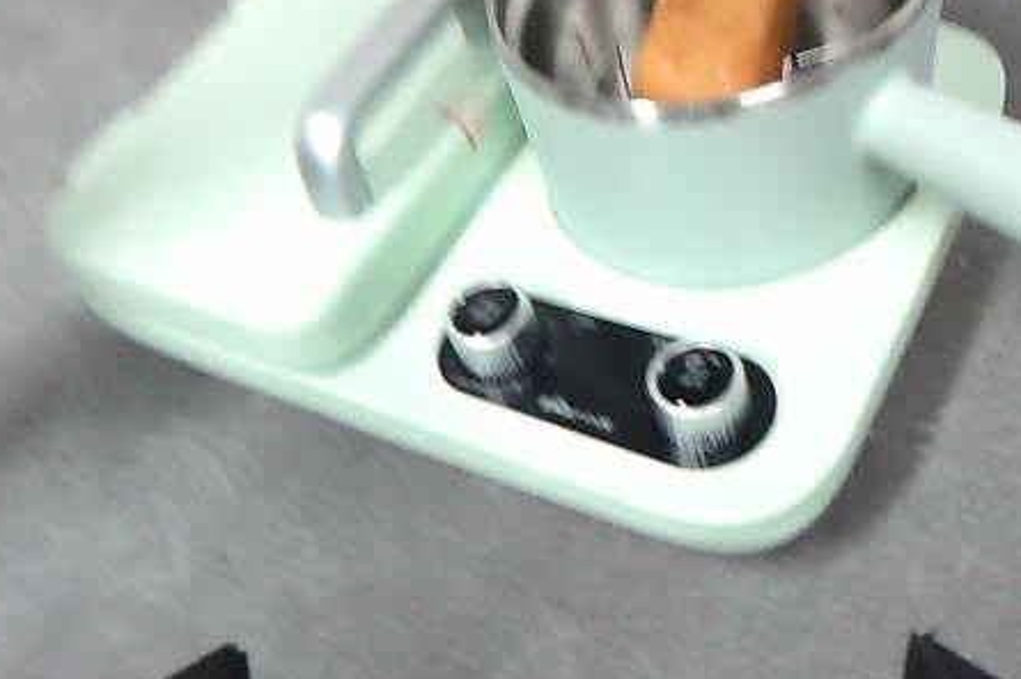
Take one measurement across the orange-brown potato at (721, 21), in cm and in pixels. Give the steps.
Actual span: about 5.2 cm
Edge pixels: (655, 5), (796, 40)
Span in pixels = sqrt((796 - 655)^2 + (40 - 5)^2) = 145 px
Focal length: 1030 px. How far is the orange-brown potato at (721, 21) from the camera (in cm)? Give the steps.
Depth = focal length * actual span / span in pixels = 1030 * 5.2 / 145 = 36.9 cm
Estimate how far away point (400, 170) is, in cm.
41.2
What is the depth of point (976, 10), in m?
0.52
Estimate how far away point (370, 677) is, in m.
0.39
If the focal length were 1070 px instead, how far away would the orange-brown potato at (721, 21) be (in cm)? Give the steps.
Depth = focal length * actual span / span in pixels = 1070 * 5.2 / 145 = 38.4 cm
